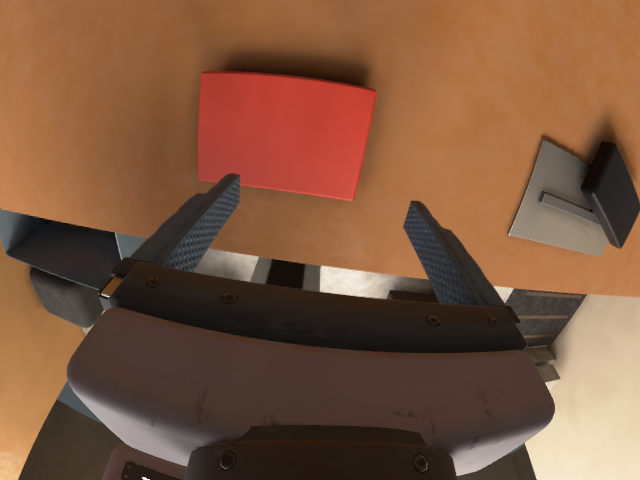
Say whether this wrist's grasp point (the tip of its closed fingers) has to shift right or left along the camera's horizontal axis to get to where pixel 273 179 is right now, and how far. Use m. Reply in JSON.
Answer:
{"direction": "left", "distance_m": 0.048}

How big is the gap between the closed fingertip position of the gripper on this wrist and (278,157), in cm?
7.5

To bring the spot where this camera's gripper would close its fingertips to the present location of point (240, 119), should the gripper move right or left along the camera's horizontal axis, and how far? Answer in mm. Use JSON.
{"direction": "left", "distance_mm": 75}

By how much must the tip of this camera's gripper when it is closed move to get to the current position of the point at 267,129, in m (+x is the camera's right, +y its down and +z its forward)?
(-0.051, -0.070, 0.028)

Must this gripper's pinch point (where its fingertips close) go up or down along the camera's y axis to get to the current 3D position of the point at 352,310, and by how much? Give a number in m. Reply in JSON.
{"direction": "down", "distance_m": 0.049}

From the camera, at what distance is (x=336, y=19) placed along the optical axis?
0.657 feet

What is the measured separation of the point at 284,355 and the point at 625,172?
1.570 feet

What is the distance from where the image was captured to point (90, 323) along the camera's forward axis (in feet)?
4.276

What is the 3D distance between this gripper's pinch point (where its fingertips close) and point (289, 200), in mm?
94

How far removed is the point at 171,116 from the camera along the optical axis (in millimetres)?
245

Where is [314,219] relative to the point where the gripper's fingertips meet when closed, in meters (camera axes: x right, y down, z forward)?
(-0.010, 0.007, 0.097)

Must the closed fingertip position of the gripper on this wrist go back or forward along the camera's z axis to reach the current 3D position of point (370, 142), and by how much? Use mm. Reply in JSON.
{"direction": "forward", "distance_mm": 54}

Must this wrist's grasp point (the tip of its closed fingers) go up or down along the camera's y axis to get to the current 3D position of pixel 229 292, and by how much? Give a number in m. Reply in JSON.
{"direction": "down", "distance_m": 0.044}

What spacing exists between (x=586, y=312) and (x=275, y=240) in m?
2.401

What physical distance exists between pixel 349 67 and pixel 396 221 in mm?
170

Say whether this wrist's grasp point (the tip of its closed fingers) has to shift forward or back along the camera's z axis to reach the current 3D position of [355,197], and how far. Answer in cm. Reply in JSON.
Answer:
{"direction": "forward", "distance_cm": 8.3}

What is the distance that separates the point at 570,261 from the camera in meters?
0.326

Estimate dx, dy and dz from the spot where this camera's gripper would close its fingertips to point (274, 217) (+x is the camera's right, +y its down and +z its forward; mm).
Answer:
(-53, 5, 97)

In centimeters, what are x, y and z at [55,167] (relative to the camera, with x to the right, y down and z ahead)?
(-38.2, -10.5, 26.5)

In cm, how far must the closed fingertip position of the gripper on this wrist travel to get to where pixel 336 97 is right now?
9.4
